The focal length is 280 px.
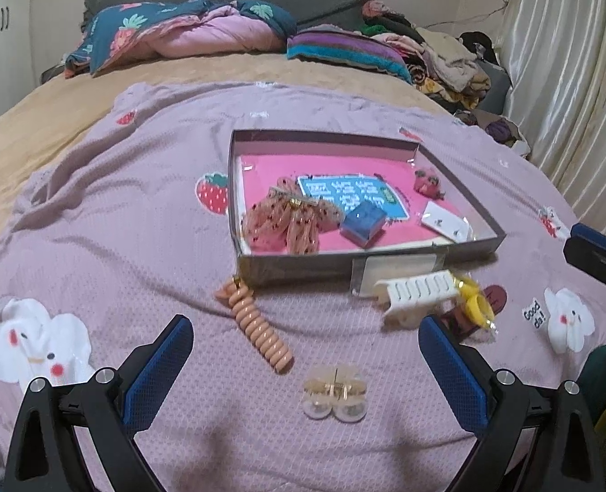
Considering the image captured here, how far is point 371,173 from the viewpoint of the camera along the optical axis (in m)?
0.38

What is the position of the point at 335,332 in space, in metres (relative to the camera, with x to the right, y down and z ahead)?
(0.025, 0.067, 0.206)

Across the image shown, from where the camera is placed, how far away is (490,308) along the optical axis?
8.45 inches

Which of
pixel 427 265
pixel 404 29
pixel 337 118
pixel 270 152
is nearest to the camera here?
pixel 427 265

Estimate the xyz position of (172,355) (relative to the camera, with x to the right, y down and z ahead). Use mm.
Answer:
(-48, 40, 89)

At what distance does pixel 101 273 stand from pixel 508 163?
0.84 meters

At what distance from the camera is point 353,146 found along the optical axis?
399mm

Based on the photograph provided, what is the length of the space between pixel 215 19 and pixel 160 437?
144.0cm

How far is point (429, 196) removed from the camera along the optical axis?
358 millimetres

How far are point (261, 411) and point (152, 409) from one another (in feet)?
0.35

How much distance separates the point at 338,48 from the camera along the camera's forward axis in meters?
1.00

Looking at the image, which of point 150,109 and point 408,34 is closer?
point 150,109

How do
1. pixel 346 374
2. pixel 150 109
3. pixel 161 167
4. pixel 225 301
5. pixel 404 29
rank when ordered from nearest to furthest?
pixel 346 374
pixel 225 301
pixel 161 167
pixel 150 109
pixel 404 29

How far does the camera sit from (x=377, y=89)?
82.1cm

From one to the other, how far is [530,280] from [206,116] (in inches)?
22.25

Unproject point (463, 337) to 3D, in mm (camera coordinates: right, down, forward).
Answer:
(148, 84, 215)

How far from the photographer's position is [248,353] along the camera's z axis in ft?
0.61

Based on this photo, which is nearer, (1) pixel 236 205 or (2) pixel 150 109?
(1) pixel 236 205

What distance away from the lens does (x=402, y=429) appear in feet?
0.51

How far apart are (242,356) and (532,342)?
0.30 meters

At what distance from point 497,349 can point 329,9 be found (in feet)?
7.17

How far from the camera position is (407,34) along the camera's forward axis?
4.484 feet

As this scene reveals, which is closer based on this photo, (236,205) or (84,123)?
(236,205)
